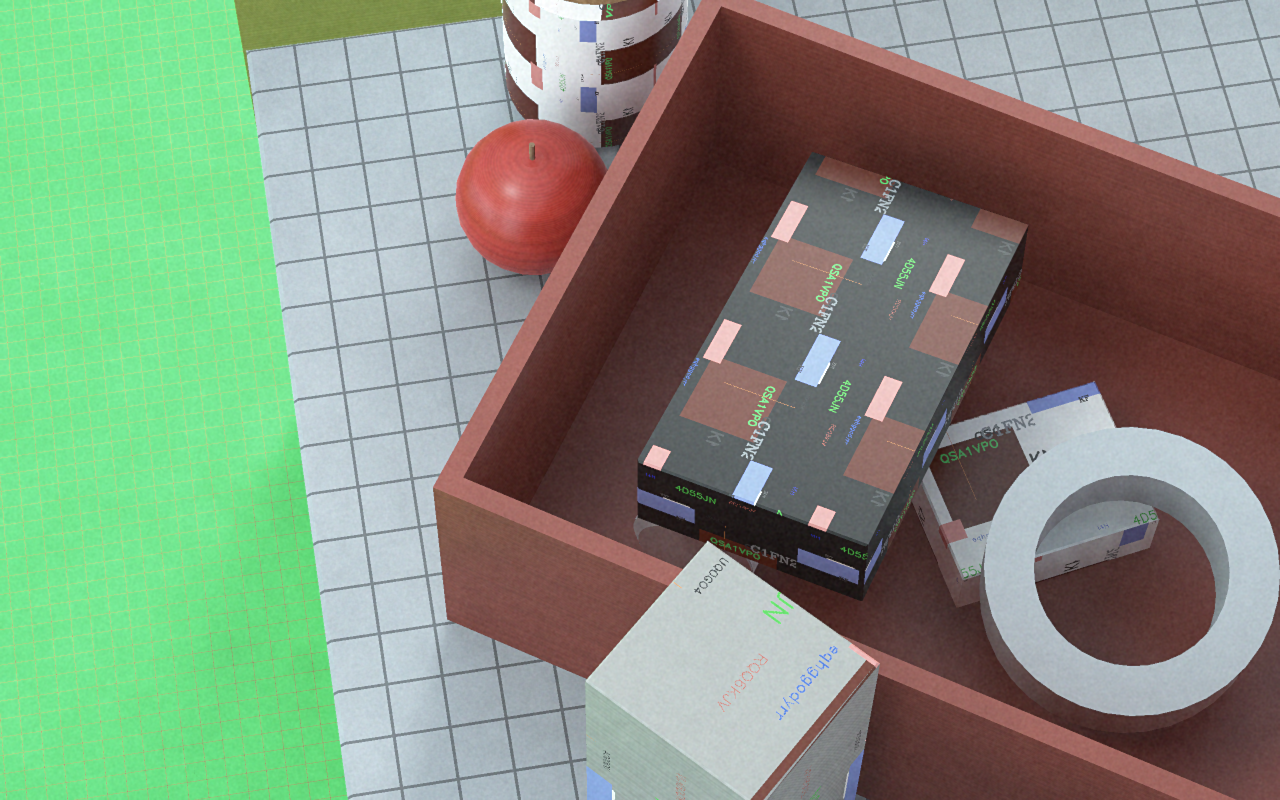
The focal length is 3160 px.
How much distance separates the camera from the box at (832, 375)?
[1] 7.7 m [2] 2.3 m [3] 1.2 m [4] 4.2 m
3

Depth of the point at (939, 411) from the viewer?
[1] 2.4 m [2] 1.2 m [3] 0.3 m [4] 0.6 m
2

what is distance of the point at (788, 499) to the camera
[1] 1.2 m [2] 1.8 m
1

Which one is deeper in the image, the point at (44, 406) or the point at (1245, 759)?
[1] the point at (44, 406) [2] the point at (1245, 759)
1

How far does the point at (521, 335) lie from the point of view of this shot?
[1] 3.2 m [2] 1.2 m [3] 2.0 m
2

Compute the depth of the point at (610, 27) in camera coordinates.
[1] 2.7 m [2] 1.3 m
2

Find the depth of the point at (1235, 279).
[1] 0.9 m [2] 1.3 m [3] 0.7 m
2

